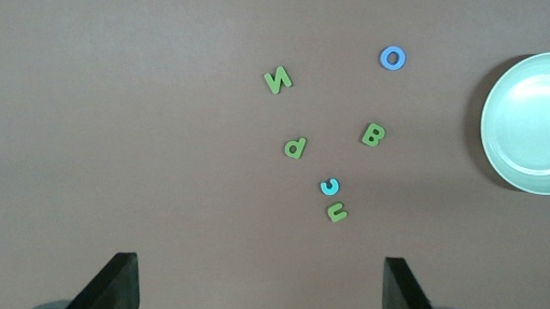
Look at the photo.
Query: Tell me the distance between the camera and the green letter near (280, 78). Answer in a sentence.
Result: The camera depth at the green letter near (280, 78) is 23.3 in.
